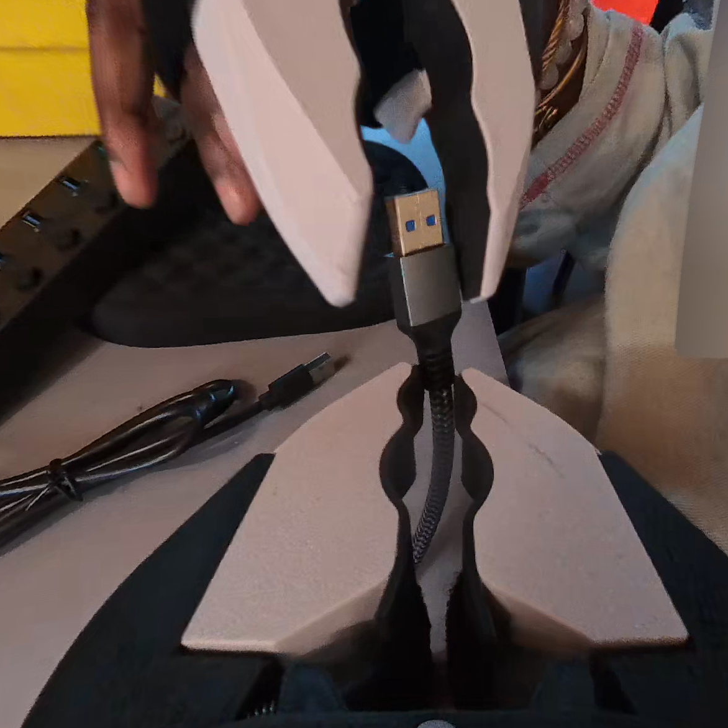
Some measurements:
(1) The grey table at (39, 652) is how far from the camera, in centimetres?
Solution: 18.5 cm
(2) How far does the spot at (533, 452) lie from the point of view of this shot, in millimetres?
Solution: 89 mm
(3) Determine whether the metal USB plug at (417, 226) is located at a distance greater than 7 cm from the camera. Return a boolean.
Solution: true
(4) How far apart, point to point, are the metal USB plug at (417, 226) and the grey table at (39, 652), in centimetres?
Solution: 19.3 cm
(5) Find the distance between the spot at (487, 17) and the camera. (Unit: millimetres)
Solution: 123 mm
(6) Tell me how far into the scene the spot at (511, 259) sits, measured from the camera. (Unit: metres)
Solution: 0.310 m
